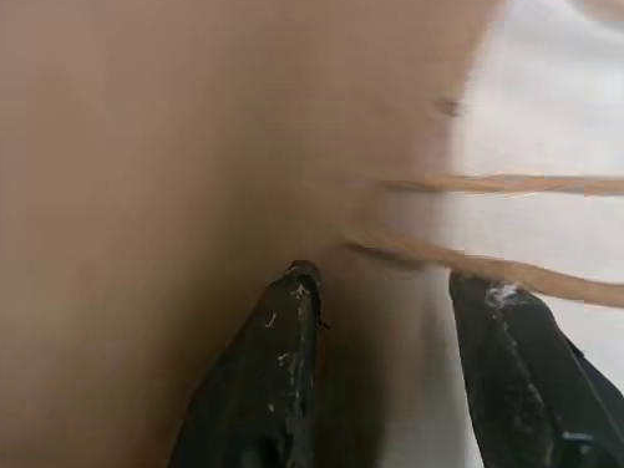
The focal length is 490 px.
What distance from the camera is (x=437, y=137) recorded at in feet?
0.349

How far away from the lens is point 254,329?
0.248 ft

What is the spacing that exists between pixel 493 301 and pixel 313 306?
0.029m

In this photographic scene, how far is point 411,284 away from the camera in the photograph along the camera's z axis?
100mm

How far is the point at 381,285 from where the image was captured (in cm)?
10.0

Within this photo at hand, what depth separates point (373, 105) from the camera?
0.350 feet

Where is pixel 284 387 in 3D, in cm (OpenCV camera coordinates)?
(-0.4, 2.0, 6.5)

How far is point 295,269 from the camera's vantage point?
0.088 metres

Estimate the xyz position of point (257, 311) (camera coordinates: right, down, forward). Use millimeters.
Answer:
(-9, 13, 80)

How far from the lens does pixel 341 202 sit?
0.103 m

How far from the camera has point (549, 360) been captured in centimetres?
6.3

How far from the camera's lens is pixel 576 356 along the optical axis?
65 millimetres

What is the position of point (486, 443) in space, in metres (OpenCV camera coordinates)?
(0.028, 0.034, 0.076)

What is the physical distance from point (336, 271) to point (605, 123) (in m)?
0.078

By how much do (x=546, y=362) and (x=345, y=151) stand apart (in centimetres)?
6.0
